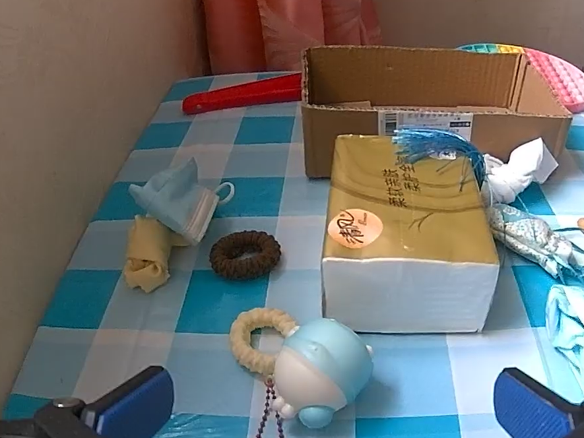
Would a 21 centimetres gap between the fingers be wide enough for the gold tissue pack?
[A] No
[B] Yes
[B] Yes
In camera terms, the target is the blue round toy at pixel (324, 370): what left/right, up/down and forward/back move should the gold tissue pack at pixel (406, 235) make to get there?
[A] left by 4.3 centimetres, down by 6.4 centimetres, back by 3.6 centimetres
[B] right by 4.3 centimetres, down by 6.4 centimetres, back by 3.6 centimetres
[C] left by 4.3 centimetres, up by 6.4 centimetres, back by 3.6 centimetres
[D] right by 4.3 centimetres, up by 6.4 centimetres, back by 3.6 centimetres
[A] left by 4.3 centimetres, down by 6.4 centimetres, back by 3.6 centimetres
